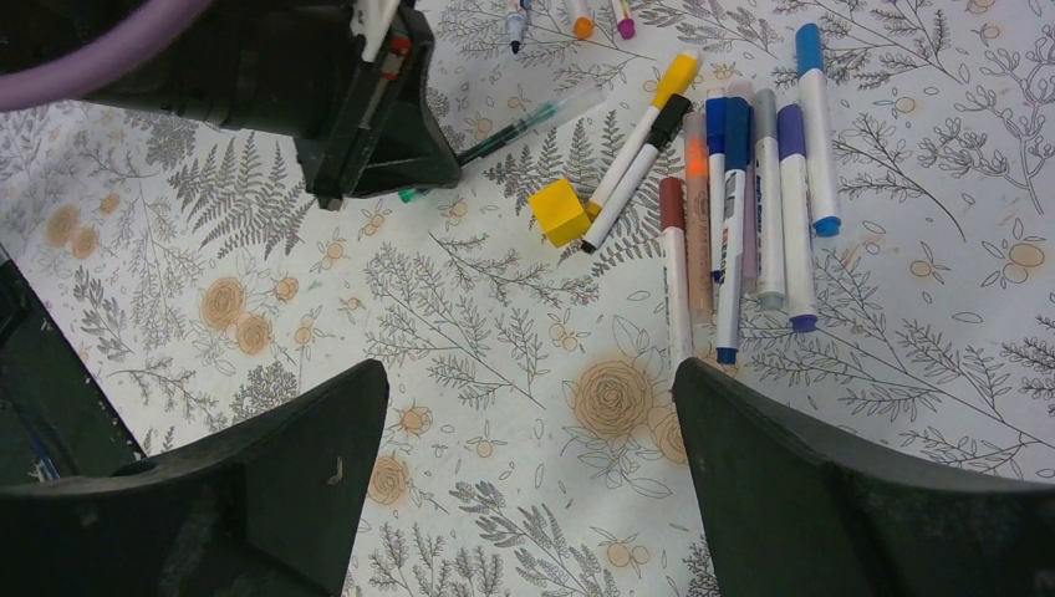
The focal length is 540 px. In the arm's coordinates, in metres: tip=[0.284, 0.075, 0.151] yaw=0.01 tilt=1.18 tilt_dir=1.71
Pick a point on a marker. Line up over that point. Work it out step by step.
Marker: pixel (789, 118)
Spot straight below the gripper: (617, 413)
Offset right in the image ≈ 0.102 m
Offset up in the image ≈ 0.150 m
Image right, in the arm's axes = (cos(yaw), sin(yaw)) = (cos(0.01), sin(0.01)) = (1.000, 0.010)
Image up, in the arm's axes = (-sin(yaw), cos(yaw)) = (-0.010, 1.000)
Move = offset right · image right + offset up · image up = 0.102 · (1.000, 0.010) + 0.150 · (-0.010, 1.000) = (0.100, 0.151) m
New position = tip + move = (0.284, 0.075) + (0.100, 0.151) = (0.384, 0.226) m
Length of the move = √(0.100² + 0.151²) = 0.181 m
Lined up already (within 0.02 m)? 0.181 ≥ 0.02, so no
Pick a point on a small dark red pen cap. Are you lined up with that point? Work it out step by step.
Small dark red pen cap: pixel (672, 198)
Spot straight below the gripper: (617, 413)
Offset right in the image ≈ 0.037 m
Offset up in the image ≈ 0.114 m
Image right, in the arm's axes = (cos(yaw), sin(yaw)) = (cos(0.01), sin(0.01)) = (1.000, 0.010)
Image up, in the arm's axes = (-sin(yaw), cos(yaw)) = (-0.010, 1.000)
Move = offset right · image right + offset up · image up = 0.037 · (1.000, 0.010) + 0.114 · (-0.010, 1.000) = (0.036, 0.114) m
New position = tip + move = (0.284, 0.075) + (0.036, 0.114) = (0.320, 0.189) m
Length of the move = √(0.036² + 0.114²) = 0.120 m
Lined up (within 0.02 m)? 0.120 ≥ 0.02, so no
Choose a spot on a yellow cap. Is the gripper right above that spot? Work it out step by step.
Yellow cap: pixel (683, 69)
Spot straight below the gripper: (617, 413)
Offset right in the image ≈ 0.050 m
Offset up in the image ≈ 0.193 m
Image right, in the arm's axes = (cos(yaw), sin(yaw)) = (cos(0.01), sin(0.01)) = (1.000, 0.010)
Image up, in the arm's axes = (-sin(yaw), cos(yaw)) = (-0.010, 1.000)
Move = offset right · image right + offset up · image up = 0.050 · (1.000, 0.010) + 0.193 · (-0.010, 1.000) = (0.048, 0.194) m
New position = tip + move = (0.284, 0.075) + (0.048, 0.194) = (0.332, 0.269) m
Length of the move = √(0.048² + 0.194²) = 0.200 m
Lined up (within 0.02 m)? 0.200 ≥ 0.02, so no
